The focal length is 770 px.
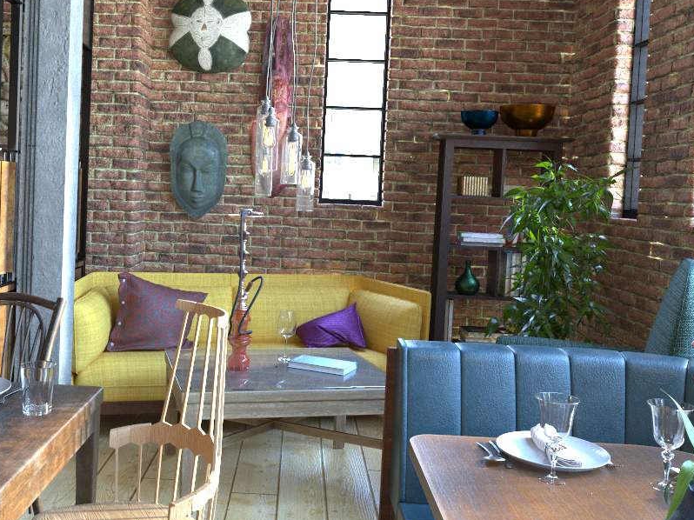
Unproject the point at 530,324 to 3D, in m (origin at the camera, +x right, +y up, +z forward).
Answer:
(0.88, -0.31, 3.80)

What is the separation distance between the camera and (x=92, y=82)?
443 centimetres

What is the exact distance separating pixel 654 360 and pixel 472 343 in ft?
1.80

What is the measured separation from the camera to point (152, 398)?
388 centimetres

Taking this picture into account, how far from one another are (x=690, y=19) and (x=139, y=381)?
3.07m

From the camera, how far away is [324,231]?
4.96m

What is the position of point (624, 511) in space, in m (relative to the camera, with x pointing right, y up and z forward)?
(0.58, -0.52, 1.69)

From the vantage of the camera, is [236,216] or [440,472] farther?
[236,216]

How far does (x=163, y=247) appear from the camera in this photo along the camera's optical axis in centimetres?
491

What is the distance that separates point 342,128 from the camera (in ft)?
16.5

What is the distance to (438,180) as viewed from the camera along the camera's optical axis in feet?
16.0

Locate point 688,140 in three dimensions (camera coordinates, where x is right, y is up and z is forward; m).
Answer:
(1.47, 0.52, 3.46)

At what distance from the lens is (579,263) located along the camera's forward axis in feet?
12.5

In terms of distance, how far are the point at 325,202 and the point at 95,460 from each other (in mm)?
3119

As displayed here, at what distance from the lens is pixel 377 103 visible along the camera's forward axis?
5.03 metres

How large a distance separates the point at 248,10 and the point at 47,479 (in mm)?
3660

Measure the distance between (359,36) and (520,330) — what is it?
225 cm

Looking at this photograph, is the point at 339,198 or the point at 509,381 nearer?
the point at 509,381

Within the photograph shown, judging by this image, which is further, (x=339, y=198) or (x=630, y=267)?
(x=339, y=198)

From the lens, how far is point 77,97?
3.47m

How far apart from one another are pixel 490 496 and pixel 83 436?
40.6 inches

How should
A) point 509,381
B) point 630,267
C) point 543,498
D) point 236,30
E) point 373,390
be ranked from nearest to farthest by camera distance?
point 543,498 → point 509,381 → point 373,390 → point 630,267 → point 236,30

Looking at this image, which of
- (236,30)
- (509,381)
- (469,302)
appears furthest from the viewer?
(469,302)
